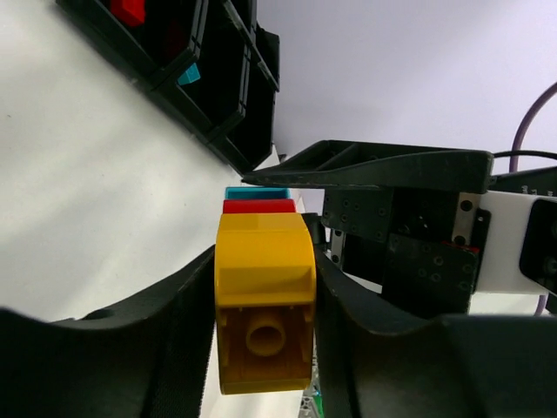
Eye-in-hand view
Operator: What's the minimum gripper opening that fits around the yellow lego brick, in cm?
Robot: 3.2
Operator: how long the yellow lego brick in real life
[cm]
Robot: 6.3
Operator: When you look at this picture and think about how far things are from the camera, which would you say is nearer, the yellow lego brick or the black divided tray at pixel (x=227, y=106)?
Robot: yellow lego brick
